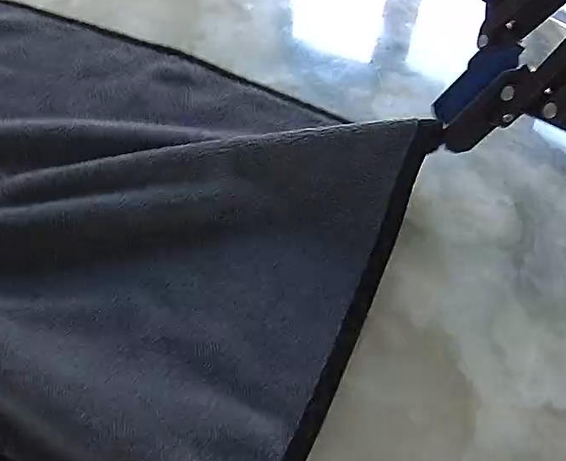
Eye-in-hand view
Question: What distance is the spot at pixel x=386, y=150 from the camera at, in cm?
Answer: 30.6

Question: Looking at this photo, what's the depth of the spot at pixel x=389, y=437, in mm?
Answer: 240

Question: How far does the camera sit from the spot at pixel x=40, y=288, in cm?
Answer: 26.1

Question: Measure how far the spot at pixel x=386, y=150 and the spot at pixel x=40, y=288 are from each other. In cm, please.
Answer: 17.4

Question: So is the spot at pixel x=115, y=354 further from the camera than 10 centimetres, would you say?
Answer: Yes.

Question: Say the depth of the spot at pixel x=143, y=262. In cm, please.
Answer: 27.4

